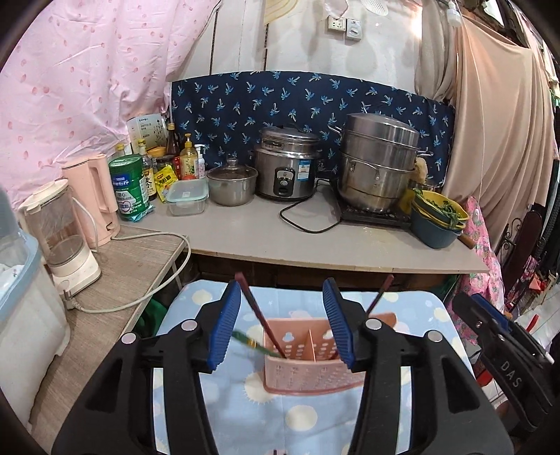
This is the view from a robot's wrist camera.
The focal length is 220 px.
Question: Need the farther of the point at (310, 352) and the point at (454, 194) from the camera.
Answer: the point at (454, 194)

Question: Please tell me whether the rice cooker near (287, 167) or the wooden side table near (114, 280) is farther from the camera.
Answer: the rice cooker

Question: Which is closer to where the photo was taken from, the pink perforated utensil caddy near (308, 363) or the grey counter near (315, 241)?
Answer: the pink perforated utensil caddy

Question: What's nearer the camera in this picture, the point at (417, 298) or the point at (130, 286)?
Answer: the point at (130, 286)

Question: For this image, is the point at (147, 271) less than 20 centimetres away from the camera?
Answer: no

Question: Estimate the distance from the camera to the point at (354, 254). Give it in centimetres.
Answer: 57.1 centimetres

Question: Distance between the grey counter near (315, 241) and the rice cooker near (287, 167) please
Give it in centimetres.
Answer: 28.4 centimetres

